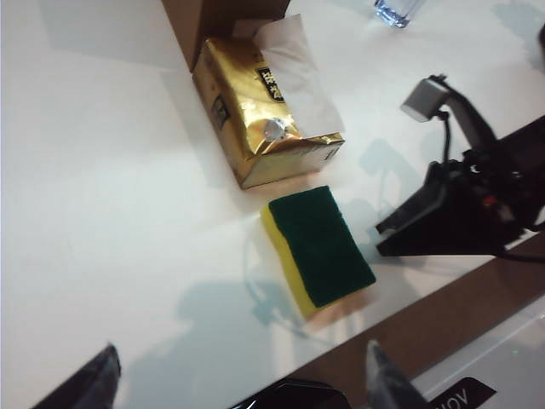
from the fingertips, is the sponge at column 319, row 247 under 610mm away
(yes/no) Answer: Yes.
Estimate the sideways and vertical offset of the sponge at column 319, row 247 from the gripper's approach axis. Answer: Right: 43mm / down: 119mm.
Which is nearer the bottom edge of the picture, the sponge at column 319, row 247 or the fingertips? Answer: The fingertips.
